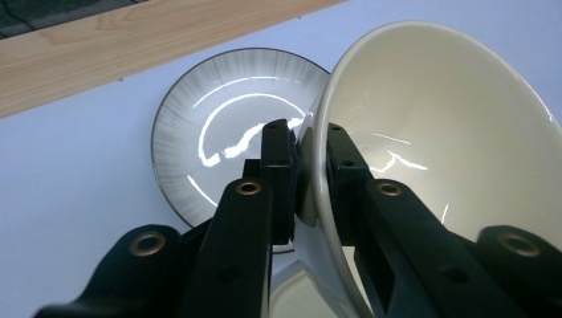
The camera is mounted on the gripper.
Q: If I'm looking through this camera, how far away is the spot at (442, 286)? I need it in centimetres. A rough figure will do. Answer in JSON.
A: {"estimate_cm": 5}
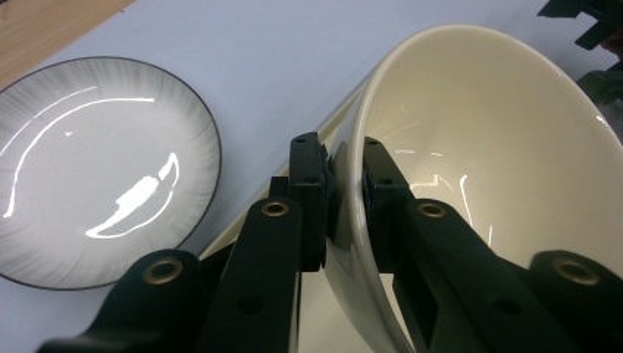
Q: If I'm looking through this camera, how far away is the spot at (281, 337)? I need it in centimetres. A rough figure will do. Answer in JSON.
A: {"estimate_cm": 5}
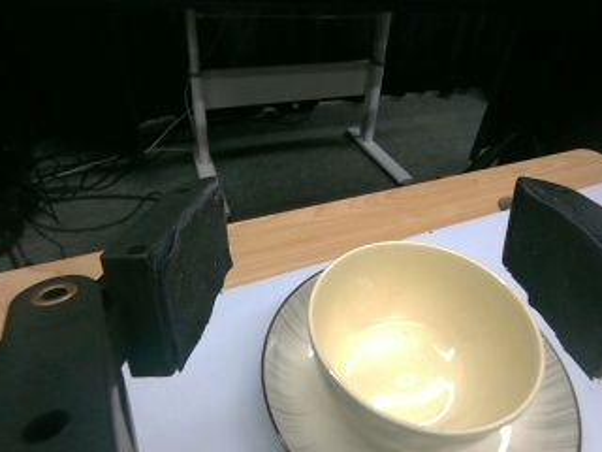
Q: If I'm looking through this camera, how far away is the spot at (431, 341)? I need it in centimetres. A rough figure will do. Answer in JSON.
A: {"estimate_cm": 27}
